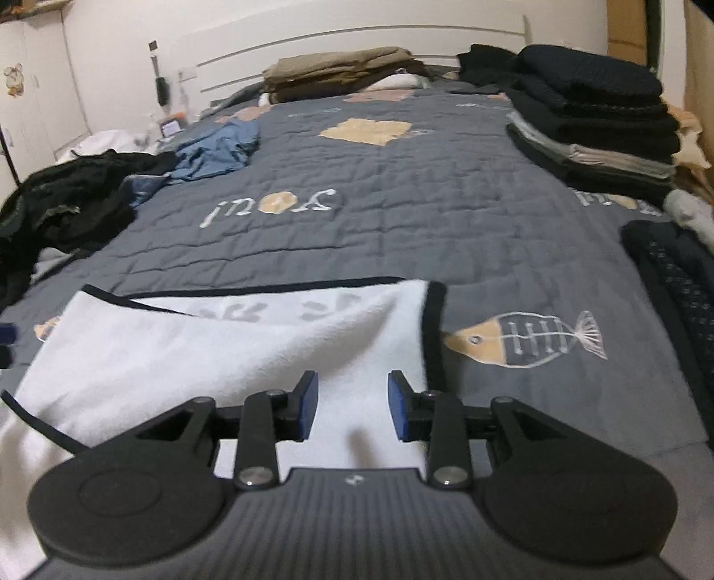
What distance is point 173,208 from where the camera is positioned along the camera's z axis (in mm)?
523

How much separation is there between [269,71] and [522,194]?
125.4 cm

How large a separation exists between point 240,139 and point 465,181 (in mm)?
586

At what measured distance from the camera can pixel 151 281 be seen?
0.37 metres

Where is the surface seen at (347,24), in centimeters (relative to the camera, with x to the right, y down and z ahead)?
(-2.8, -130.4, 117.5)

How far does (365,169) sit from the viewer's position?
53.1cm

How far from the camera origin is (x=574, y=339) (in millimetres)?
227

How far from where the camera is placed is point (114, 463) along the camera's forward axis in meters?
0.05

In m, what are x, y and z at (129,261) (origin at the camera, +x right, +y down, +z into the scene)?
(-0.337, -0.057, 0.415)

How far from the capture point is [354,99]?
41.16 inches

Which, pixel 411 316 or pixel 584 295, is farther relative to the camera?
pixel 584 295

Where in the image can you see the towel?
(214, 357)

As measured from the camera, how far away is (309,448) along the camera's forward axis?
188 mm

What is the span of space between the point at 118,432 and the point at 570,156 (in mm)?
627

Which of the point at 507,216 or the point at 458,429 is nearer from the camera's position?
the point at 458,429

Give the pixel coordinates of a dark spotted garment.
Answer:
(678, 295)

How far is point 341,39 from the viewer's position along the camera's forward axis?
1.23 metres

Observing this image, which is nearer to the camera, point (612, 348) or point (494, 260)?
point (612, 348)

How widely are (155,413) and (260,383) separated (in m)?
0.08
